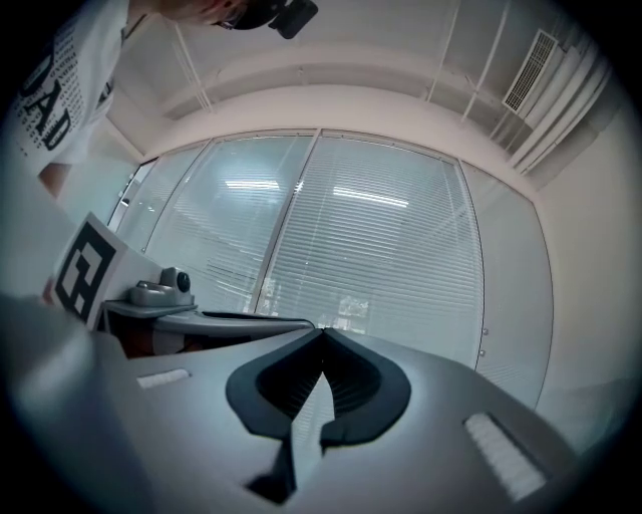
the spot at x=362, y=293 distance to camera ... 27.1 inches.
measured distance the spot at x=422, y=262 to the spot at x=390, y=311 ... 12.2 inches.
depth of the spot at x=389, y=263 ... 28.4 inches.
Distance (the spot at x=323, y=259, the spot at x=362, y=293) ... 9.9 inches.
